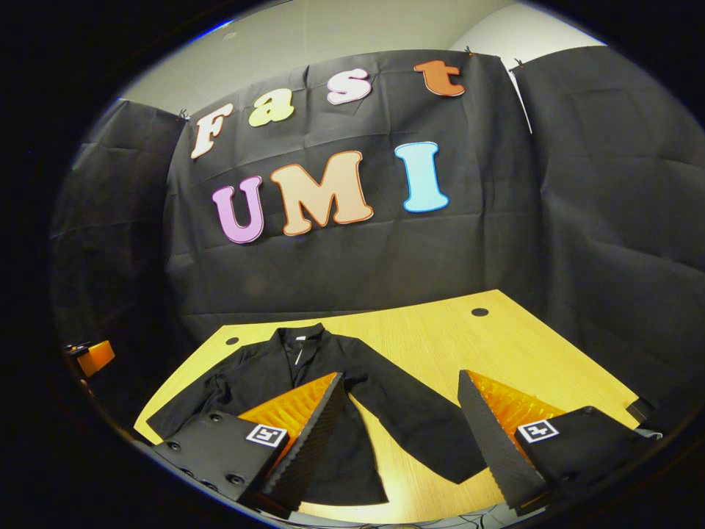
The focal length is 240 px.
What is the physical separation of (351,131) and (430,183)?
0.386 metres

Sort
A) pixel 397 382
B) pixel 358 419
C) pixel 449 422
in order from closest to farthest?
pixel 449 422
pixel 358 419
pixel 397 382

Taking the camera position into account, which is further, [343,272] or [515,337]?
[343,272]

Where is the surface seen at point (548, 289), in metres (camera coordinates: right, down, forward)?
(0.804, 0.096, 0.760)

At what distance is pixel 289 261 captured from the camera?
0.942 m

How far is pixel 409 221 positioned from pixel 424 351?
0.522m

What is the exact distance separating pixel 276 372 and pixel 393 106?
106.3 centimetres

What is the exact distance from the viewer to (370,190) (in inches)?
33.16

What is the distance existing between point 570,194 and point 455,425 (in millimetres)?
922

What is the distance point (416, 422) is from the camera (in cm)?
29.7

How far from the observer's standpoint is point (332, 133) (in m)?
0.823

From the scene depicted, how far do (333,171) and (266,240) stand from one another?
399 millimetres

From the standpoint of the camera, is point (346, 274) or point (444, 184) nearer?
point (444, 184)

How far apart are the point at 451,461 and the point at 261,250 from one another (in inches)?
38.50

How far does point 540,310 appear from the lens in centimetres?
79.3

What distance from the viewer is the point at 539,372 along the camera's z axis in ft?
1.037

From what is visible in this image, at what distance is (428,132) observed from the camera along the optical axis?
752 millimetres

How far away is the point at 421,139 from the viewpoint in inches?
30.04

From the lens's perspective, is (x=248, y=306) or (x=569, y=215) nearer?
(x=569, y=215)

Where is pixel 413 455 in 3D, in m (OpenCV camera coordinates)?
(0.071, 0.305, 0.230)

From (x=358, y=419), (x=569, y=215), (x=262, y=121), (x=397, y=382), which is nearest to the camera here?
(x=358, y=419)

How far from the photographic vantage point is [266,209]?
91.6 cm

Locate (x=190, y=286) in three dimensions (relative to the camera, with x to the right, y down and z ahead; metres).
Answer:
(-0.847, 0.100, 1.035)
